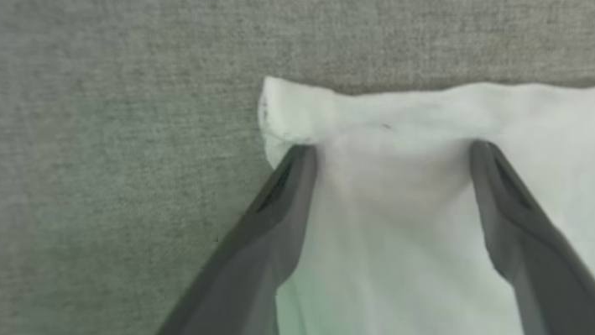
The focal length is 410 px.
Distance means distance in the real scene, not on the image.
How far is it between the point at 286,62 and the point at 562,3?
54mm

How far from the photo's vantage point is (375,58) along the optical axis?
75 mm

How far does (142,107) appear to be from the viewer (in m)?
0.077

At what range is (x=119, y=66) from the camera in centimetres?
7.7

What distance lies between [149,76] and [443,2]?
54 mm

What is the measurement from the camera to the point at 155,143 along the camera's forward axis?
79 millimetres

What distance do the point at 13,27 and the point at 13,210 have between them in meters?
0.034

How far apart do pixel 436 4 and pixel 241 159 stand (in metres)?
0.046

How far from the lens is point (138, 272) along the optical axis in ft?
0.293

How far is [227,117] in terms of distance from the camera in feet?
0.252

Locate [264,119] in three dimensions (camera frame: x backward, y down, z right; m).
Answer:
(-0.078, -0.009, -0.006)

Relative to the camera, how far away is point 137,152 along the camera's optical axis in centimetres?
8.0

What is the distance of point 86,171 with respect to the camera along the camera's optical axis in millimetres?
83

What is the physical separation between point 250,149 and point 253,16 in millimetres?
24

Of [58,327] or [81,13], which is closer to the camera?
[81,13]

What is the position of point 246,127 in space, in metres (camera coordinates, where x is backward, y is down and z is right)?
(-0.077, -0.007, -0.009)

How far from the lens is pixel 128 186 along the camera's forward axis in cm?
8.3

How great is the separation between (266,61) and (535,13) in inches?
2.05

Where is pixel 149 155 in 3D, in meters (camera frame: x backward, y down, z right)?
(-0.080, -0.002, -0.026)
